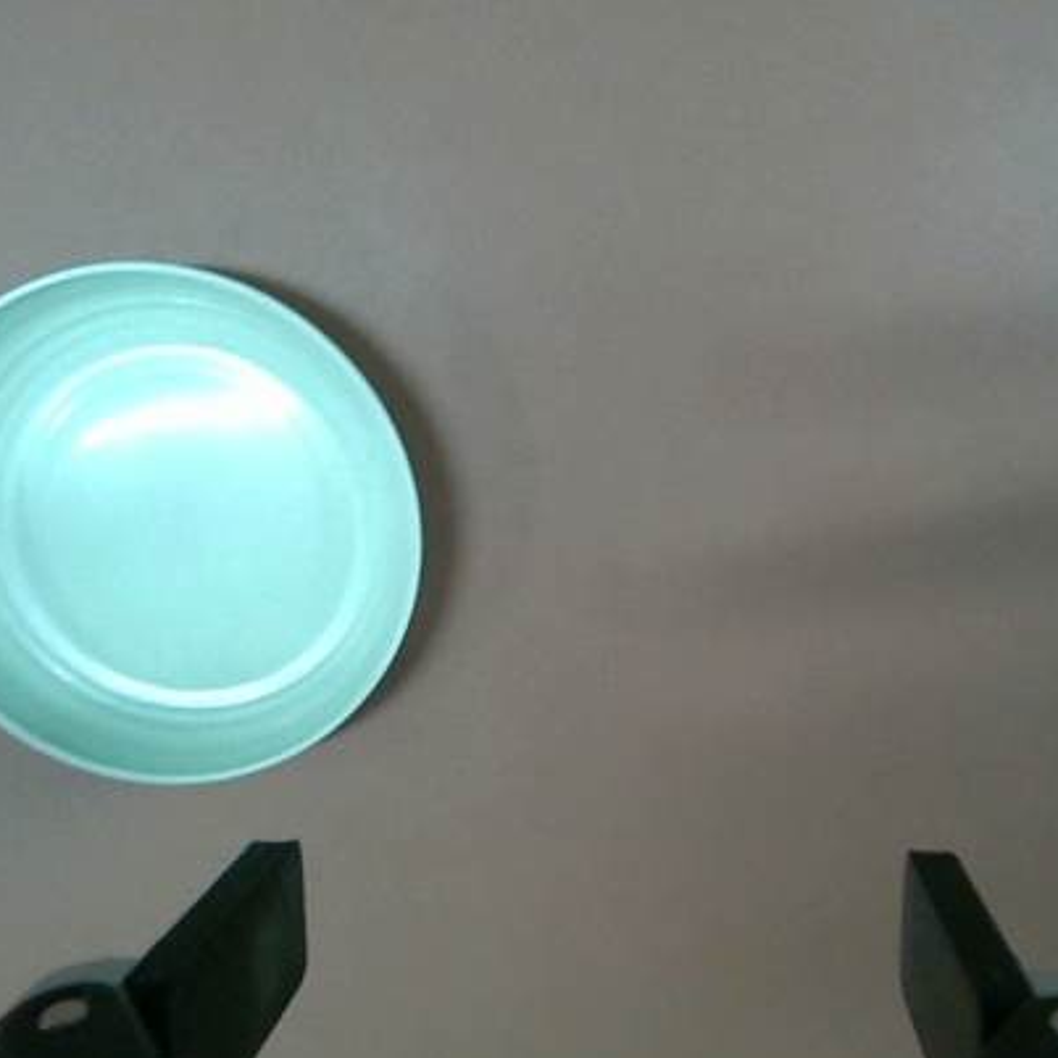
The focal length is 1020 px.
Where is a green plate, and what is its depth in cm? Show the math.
Position in the image: (153, 503)
Endpoints: (152, 264), (152, 780)
Apparent span = 780 - 264 = 516 px
Physical span ~ 19.9 cm
Depth = focal length * physical span / apparent span = 1020 * 19.9 / 516 = 39.3 cm
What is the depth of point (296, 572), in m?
0.406
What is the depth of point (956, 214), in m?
0.393
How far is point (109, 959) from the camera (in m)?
0.441
